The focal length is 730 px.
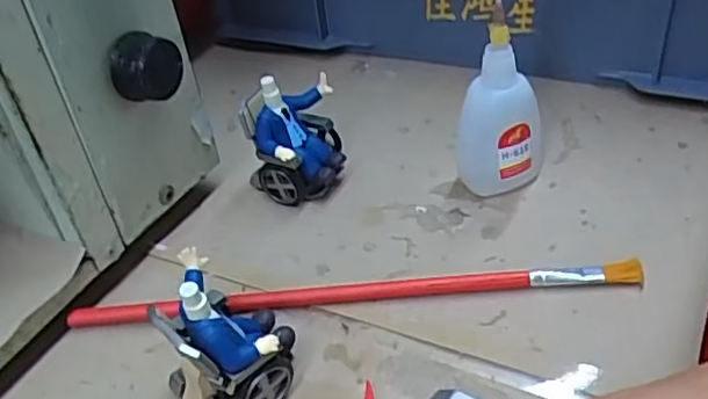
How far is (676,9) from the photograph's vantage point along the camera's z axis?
0.41 meters

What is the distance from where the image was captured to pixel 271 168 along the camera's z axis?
1.287 feet

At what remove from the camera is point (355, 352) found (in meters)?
0.32

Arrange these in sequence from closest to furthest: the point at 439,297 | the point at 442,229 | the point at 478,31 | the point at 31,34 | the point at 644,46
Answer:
the point at 31,34
the point at 439,297
the point at 442,229
the point at 644,46
the point at 478,31

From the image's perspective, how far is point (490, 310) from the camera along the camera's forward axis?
0.33 m

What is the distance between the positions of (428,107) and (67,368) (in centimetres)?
25.8

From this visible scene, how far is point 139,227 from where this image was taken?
36.8 centimetres

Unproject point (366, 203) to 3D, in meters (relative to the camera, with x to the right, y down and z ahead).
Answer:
(0.007, 0.002, 0.397)

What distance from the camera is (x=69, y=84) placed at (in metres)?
0.32

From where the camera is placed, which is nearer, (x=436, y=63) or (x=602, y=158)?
(x=602, y=158)

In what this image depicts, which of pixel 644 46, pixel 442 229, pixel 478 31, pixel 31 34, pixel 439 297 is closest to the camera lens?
pixel 31 34

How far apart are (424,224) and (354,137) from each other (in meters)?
0.08

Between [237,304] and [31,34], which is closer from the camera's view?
[31,34]

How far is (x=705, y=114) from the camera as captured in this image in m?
0.42

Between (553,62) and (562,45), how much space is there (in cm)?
1.4

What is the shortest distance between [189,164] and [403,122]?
13.7 cm

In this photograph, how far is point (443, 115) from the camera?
1.487ft

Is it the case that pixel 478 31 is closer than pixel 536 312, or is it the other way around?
pixel 536 312

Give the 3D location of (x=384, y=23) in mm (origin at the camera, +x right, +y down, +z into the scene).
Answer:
(21, -120, 500)

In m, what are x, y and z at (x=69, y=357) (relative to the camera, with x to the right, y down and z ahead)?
(-0.129, 0.072, 0.331)

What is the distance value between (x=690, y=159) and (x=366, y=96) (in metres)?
0.20

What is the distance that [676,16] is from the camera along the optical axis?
40.8cm

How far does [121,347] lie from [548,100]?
288 mm
